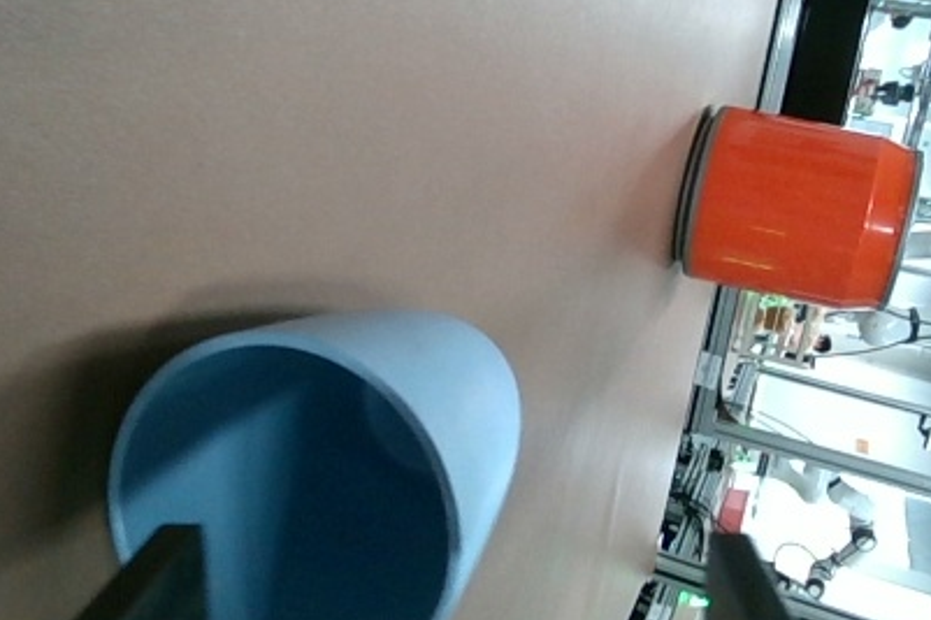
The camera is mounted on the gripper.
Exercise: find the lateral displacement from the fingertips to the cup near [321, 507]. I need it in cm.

4.1 centimeters to the left

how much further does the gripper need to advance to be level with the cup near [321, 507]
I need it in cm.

about 7.5 centimeters

